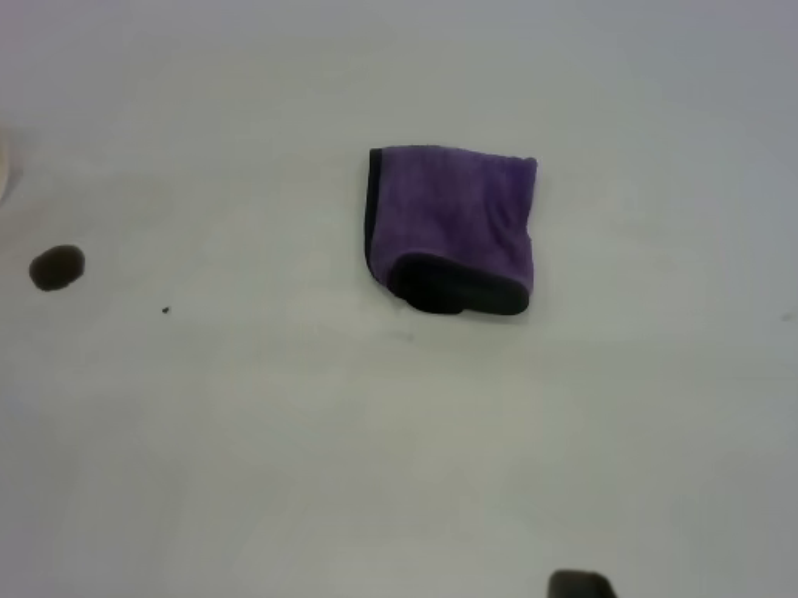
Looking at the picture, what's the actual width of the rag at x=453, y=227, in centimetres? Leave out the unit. 10
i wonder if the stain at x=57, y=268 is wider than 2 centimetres Yep
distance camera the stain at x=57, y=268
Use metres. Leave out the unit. 0.60
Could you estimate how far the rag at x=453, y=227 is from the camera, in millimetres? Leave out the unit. 586
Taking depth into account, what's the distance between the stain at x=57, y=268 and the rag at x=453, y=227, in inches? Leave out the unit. 10
